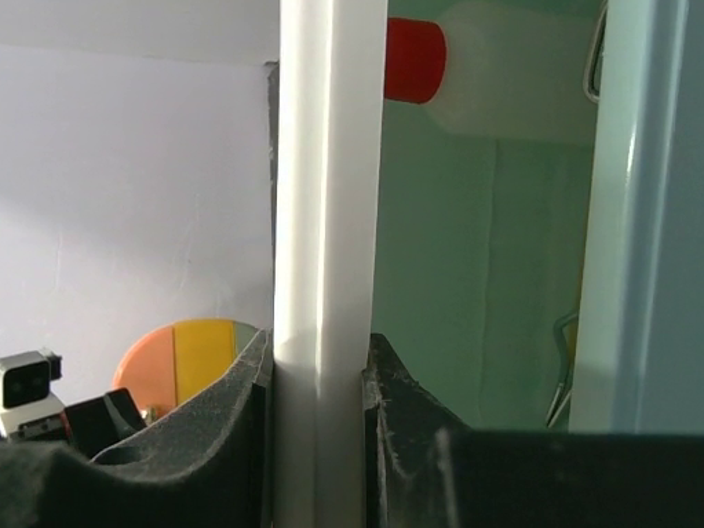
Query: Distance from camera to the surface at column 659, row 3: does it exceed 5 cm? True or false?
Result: true
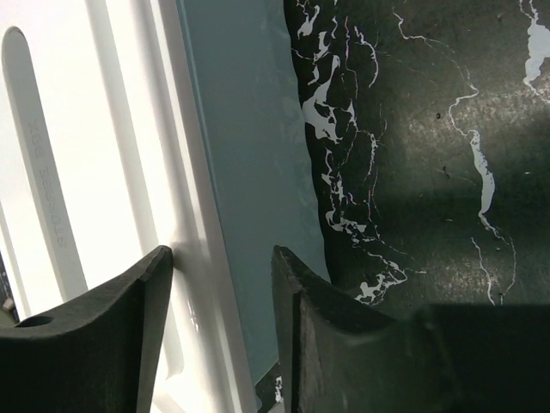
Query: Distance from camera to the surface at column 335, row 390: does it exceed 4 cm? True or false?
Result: true
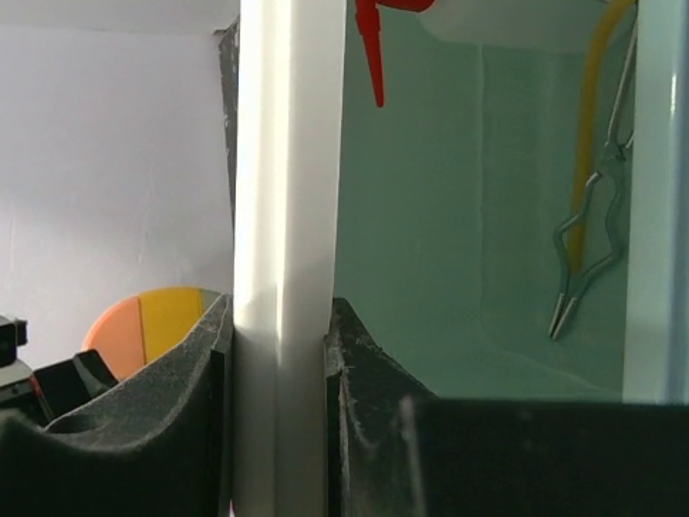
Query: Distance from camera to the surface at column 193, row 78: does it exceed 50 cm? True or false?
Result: true
